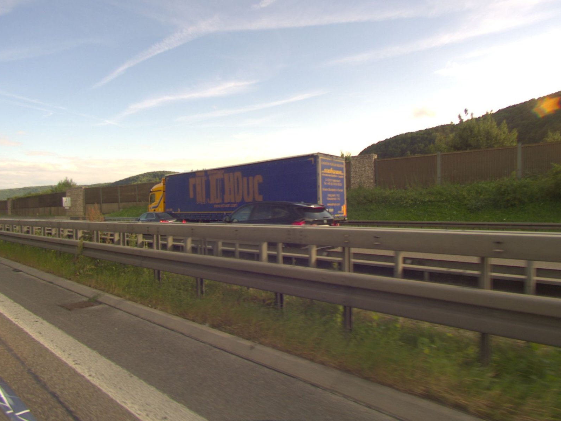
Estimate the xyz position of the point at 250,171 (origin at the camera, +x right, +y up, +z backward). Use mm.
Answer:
(-1714, 2143, -19713)

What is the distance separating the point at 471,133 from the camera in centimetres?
2719

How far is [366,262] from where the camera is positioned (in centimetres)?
523

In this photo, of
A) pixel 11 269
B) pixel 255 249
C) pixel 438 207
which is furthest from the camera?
pixel 438 207

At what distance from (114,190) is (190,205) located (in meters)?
40.7

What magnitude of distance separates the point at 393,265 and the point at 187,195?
68.2 feet

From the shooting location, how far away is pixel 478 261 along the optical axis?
298 centimetres

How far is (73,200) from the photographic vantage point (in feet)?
208

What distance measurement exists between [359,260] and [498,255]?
2.61 m

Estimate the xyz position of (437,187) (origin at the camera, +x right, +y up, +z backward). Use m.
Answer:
(11.34, 1.60, -25.68)

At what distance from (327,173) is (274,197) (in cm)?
348

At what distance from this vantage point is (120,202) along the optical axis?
187 ft

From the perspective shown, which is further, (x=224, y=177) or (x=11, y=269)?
(x=224, y=177)

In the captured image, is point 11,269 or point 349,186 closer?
point 11,269

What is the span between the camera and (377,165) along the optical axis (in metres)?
17.5

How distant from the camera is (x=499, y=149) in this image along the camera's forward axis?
2630 centimetres

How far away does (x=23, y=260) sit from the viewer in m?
9.77

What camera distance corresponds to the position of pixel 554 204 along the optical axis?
20.0 metres

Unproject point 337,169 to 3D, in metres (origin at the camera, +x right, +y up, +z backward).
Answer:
(2.60, 1.84, -16.12)

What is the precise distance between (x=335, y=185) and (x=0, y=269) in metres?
12.6

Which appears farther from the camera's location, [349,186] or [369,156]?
[369,156]

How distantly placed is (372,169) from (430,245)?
47.9ft

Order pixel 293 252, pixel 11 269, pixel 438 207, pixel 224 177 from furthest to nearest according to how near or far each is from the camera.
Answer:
pixel 438 207
pixel 224 177
pixel 11 269
pixel 293 252
